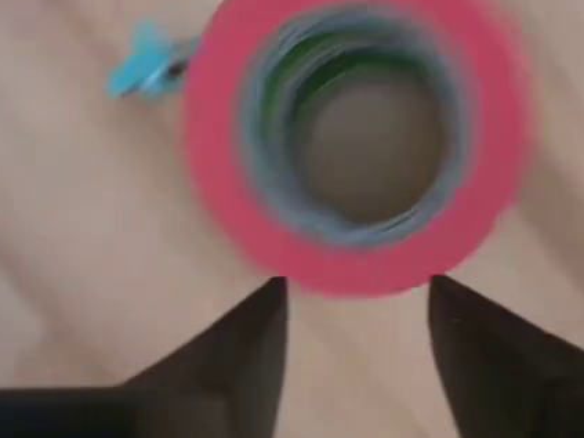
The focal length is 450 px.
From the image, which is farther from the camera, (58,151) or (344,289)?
(58,151)

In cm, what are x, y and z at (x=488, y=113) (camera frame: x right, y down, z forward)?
(6.6, -3.5, 14.6)

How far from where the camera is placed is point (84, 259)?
26.4 cm

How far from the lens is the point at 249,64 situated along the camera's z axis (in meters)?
0.16

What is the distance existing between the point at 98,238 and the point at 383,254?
173 mm

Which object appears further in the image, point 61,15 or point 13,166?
point 13,166

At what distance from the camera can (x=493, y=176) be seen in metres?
0.15

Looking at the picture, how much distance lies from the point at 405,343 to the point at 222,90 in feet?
0.55

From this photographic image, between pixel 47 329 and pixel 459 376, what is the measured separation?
266mm

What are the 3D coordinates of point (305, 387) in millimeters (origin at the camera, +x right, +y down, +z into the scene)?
(8, 98, 259)

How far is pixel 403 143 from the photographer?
22.2 centimetres

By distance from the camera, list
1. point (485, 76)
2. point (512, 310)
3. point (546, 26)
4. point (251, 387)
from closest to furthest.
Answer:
1. point (251, 387)
2. point (485, 76)
3. point (546, 26)
4. point (512, 310)

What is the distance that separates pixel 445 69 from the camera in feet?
0.48

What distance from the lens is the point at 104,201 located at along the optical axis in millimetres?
255

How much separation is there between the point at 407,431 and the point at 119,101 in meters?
0.24

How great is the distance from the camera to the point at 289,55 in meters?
0.17

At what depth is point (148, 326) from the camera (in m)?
0.27

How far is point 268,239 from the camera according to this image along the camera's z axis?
0.545 ft

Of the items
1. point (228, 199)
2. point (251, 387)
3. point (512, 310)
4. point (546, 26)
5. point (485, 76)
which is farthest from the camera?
point (512, 310)

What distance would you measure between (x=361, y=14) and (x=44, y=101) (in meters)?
0.18

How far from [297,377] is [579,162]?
18.9cm

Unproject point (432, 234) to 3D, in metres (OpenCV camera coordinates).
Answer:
(0.050, 0.005, 0.157)

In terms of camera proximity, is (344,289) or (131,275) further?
(131,275)
